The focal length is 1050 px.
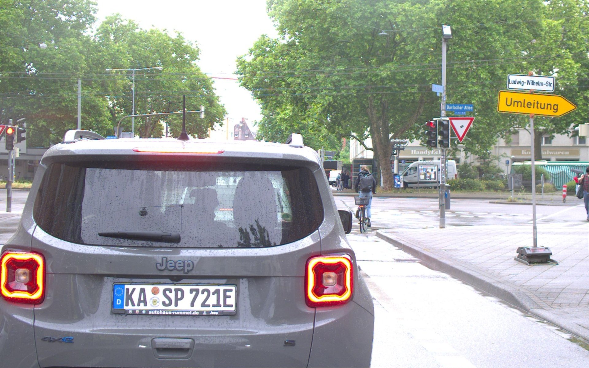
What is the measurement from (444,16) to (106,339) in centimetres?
6603

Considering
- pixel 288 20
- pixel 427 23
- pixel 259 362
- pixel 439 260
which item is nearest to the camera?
pixel 259 362

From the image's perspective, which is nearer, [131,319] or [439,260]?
[131,319]

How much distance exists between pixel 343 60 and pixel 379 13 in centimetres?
420

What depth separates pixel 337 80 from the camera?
7081cm

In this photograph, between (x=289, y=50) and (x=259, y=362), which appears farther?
(x=289, y=50)

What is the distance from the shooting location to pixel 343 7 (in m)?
69.9

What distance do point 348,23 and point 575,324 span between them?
200ft

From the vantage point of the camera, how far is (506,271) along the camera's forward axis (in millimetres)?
15625

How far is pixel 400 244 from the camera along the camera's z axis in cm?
2322

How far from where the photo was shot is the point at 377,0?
235ft

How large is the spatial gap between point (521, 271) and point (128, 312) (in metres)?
11.8

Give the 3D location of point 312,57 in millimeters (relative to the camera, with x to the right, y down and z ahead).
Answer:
(1321, -8283, 71149)

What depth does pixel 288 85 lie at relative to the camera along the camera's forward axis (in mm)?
74476

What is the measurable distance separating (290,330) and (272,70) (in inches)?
2759

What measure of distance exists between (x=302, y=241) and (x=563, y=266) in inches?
488

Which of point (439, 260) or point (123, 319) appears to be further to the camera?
point (439, 260)

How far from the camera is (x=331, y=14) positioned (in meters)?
71.6

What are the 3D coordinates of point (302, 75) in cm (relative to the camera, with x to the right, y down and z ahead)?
(67, -727, 7354)

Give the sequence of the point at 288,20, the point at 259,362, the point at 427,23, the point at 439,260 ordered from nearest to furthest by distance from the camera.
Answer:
1. the point at 259,362
2. the point at 439,260
3. the point at 427,23
4. the point at 288,20

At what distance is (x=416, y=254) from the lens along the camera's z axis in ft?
67.7

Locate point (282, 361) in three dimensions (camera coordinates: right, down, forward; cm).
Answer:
(-4, 75, 438)

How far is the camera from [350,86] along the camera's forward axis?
71.0 m
